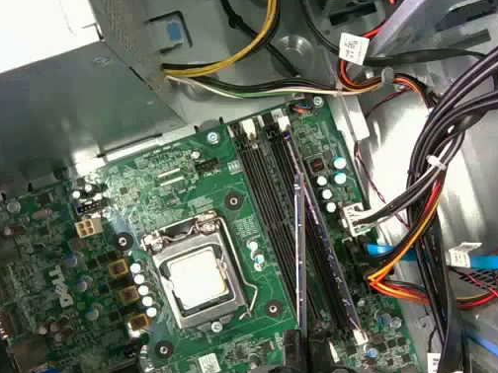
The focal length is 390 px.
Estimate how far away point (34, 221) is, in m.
0.24
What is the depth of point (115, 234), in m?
0.25
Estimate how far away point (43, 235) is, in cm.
24.6
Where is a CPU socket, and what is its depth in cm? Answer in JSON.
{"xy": [196, 261], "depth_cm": 25.1}
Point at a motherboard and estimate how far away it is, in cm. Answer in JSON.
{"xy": [145, 280], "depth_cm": 25.0}
